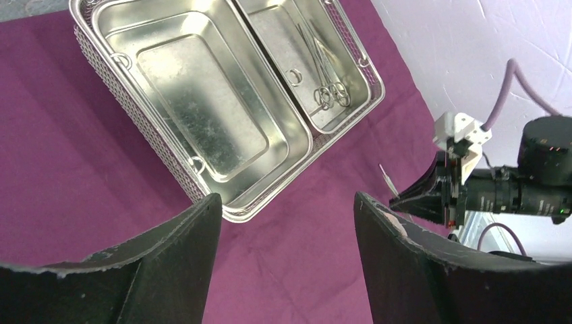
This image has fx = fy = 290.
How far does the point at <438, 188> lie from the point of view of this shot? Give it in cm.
37.3 centimeters
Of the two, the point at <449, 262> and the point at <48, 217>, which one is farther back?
the point at <48, 217>
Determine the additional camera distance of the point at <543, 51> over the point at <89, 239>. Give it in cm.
26.9 centimeters
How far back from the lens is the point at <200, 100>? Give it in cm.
34.7 centimeters
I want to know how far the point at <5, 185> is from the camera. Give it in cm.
23.9 centimeters
